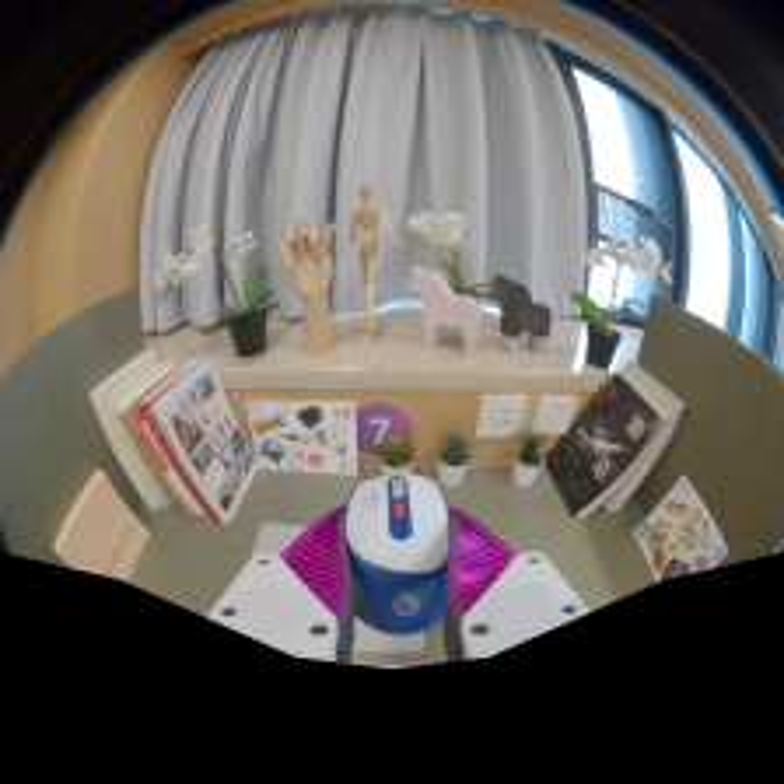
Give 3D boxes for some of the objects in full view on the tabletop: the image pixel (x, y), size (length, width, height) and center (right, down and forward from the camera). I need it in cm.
small potted succulent: [397, 453]; [6.1, 4.4, 9.3]; [1.0, 13.2, 53.7] cm
small potted succulent: [453, 460]; [5.4, 3.1, 9.4]; [11.0, 13.1, 54.0] cm

